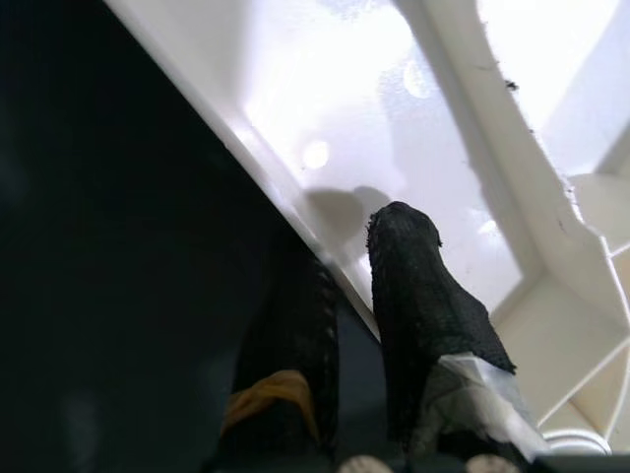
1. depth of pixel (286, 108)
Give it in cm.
10.5 centimeters from the camera.
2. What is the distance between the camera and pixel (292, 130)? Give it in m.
I'd estimate 0.107 meters.
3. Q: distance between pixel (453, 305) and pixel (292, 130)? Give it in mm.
Straight line: 64 millimeters.
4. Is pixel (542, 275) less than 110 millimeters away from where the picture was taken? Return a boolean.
False
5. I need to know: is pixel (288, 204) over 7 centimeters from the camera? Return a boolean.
True
